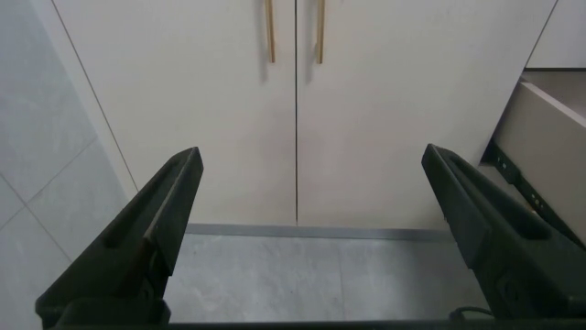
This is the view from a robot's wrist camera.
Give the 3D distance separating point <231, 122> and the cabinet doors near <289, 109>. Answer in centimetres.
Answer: around 12.3 centimetres
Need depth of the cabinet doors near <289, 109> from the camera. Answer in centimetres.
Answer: around 58.6 centimetres
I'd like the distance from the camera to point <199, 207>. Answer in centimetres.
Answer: around 76.6 centimetres
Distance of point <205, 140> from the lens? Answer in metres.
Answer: around 0.638 metres
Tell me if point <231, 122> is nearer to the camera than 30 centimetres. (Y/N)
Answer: N
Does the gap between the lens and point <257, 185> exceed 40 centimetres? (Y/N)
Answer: Y
